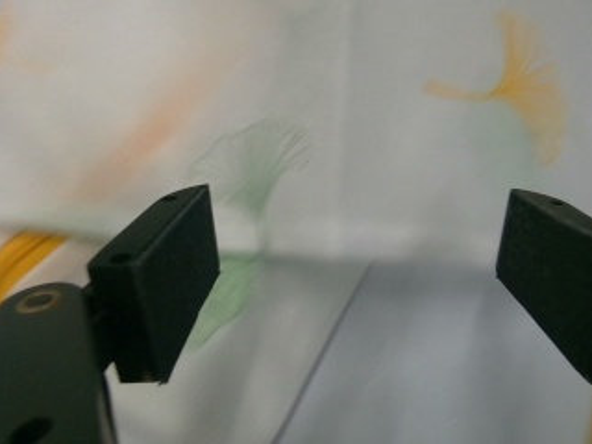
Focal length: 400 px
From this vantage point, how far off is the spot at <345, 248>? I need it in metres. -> 0.147 m.
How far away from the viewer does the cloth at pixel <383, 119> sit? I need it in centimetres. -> 17.1 cm.
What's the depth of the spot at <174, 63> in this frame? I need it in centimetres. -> 18.0 cm.
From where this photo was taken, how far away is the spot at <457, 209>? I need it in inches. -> 6.1 in.
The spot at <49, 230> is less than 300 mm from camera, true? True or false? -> True.
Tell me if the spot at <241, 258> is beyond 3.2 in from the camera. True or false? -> True.
